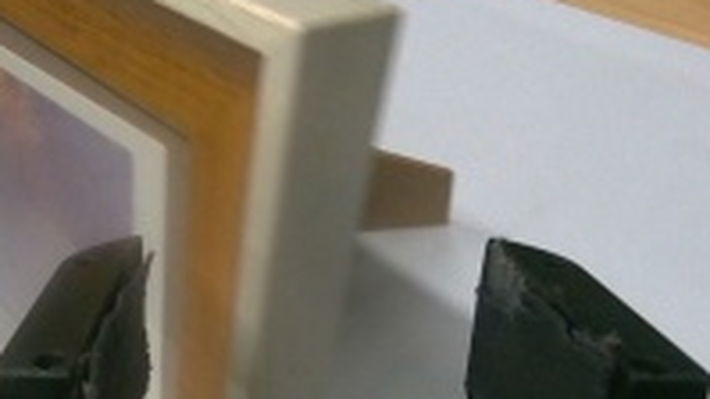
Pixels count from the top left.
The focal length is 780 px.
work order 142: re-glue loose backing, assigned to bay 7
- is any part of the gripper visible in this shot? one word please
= yes
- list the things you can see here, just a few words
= picture frame, brown stand, white surface, gripper fingers
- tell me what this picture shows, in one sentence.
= a close-up of a picture frame with a pale outer edge and a wood-toned inner border, propped up on a white surface between two dark gripper fingers.
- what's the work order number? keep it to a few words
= work order 142
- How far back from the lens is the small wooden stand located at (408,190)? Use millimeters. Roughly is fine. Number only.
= 320
